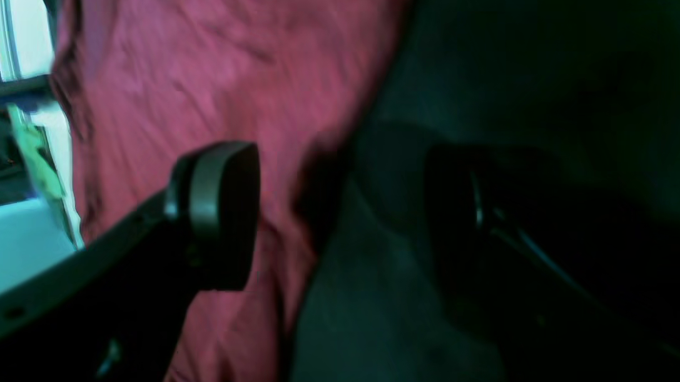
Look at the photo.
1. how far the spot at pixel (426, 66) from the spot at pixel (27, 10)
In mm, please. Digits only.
648
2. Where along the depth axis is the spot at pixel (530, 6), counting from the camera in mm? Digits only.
85
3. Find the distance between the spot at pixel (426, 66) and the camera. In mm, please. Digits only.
107
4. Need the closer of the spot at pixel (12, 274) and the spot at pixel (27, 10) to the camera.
spot at pixel (27, 10)
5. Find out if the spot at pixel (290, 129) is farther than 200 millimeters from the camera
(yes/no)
No
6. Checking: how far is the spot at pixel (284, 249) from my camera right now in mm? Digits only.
187
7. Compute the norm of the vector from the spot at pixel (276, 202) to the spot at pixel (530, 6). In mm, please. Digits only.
136
